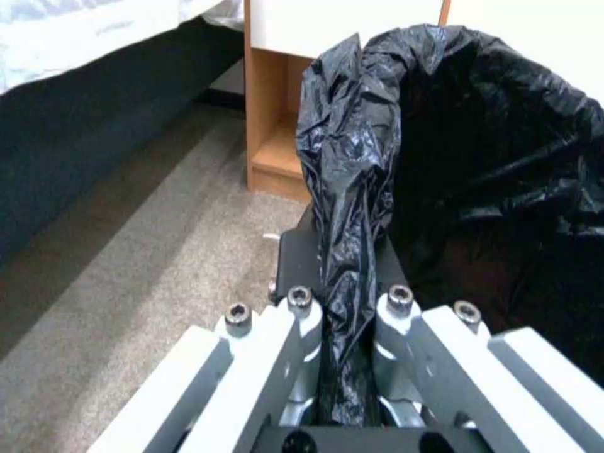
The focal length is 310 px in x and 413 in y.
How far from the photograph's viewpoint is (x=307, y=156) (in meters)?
0.118

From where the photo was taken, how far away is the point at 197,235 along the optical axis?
0.690m

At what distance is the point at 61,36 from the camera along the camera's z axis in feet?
1.059

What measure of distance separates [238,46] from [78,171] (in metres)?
0.544

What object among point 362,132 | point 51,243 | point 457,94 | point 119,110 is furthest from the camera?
point 51,243

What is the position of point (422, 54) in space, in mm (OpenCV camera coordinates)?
(55, -58, 137)

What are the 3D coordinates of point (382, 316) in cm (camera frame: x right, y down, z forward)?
(2.5, 2.0, 9.2)

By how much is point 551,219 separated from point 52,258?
0.781 m

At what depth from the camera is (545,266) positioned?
0.187 m

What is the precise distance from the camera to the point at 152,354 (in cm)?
50.2

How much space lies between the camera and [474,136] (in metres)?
0.171

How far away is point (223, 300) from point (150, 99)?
299 mm

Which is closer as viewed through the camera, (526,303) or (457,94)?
(457,94)

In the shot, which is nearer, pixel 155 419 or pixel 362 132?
pixel 155 419

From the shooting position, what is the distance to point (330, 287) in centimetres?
9.8

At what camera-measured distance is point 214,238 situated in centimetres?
68.8

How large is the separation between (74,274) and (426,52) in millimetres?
688

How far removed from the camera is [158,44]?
0.522 meters

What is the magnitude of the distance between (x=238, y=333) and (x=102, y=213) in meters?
0.766

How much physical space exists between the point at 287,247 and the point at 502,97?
0.131m

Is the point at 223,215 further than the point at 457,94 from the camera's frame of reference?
Yes

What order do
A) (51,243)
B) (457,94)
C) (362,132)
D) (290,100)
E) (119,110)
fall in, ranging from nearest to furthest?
1. (362,132)
2. (457,94)
3. (119,110)
4. (51,243)
5. (290,100)

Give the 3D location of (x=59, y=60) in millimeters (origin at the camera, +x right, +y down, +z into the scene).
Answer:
(-261, -134, 328)
